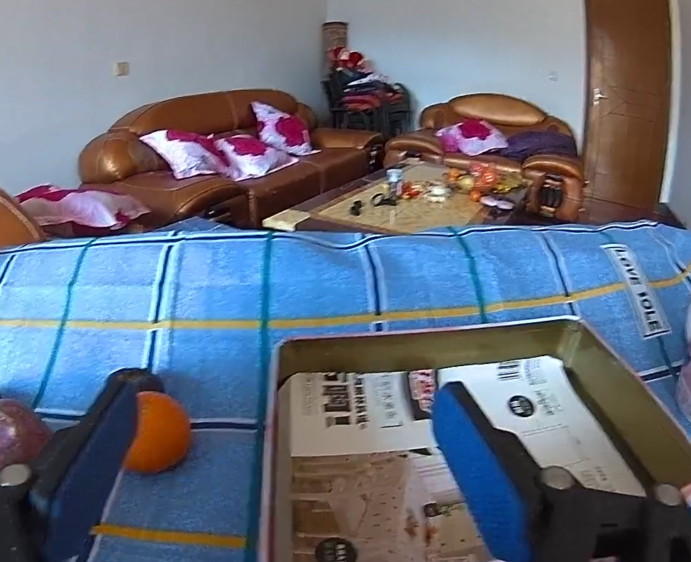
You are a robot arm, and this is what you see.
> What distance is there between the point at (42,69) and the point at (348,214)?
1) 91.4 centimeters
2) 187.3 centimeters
2
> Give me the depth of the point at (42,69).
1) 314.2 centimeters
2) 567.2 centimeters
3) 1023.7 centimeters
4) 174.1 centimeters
4
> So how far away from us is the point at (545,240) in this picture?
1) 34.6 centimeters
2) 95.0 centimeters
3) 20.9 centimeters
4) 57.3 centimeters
1
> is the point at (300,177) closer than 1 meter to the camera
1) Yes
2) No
2
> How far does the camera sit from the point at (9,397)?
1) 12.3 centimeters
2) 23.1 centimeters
2
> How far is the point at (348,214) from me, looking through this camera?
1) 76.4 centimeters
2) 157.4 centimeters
2
